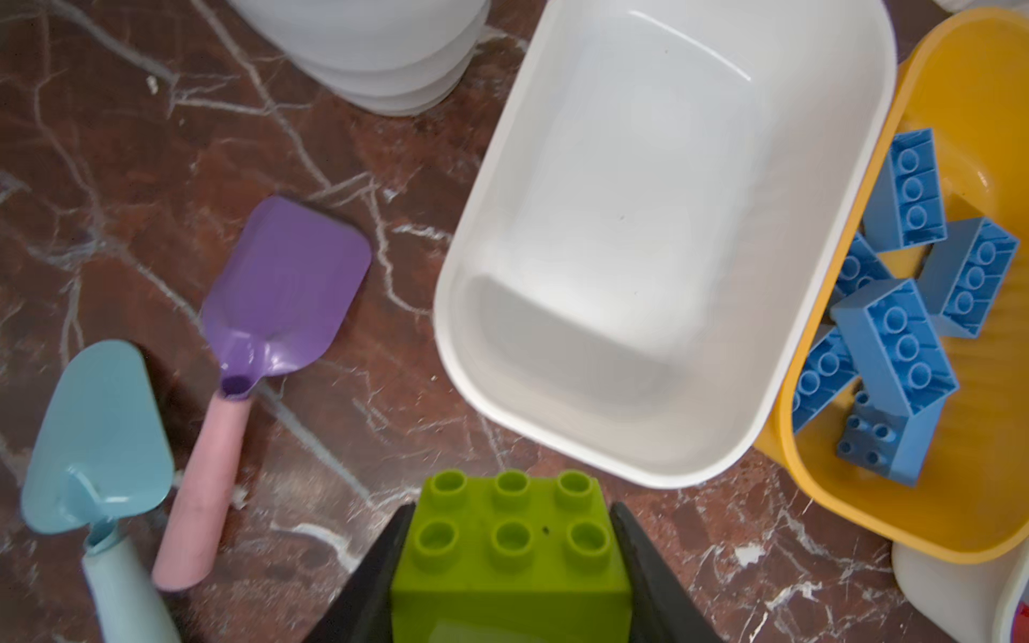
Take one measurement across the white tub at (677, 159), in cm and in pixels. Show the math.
Physical size ≈ 16.5 cm
Edges: (493, 138), (827, 268)
Size in the image = √((827 - 493)² + (268 - 138)²) = 358 px
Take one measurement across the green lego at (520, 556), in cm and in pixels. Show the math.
Physical size ≈ 4.6 cm
Edges: (401, 556), (620, 556)
Size in the image = 620 - 401 = 219 px
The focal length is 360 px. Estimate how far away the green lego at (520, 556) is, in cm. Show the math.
Distance = focal length × physical size / size in the image = 360 × 4.6 / 219 = 7.6 cm
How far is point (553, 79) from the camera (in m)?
0.205
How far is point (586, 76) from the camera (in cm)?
21.8
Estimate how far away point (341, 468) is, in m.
0.217
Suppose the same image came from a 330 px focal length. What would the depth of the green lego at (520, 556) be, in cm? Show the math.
Distance = focal length × physical size / size in the image = 330 × 4.6 / 219 = 6.9 cm
